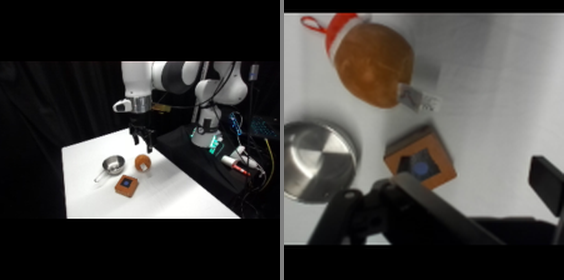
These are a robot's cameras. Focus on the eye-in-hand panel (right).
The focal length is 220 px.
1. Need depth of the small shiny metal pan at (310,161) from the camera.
38.6 cm
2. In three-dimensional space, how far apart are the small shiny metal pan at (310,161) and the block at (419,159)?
18.9 cm
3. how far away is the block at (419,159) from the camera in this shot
35.8 cm
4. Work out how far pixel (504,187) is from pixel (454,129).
15.4 cm
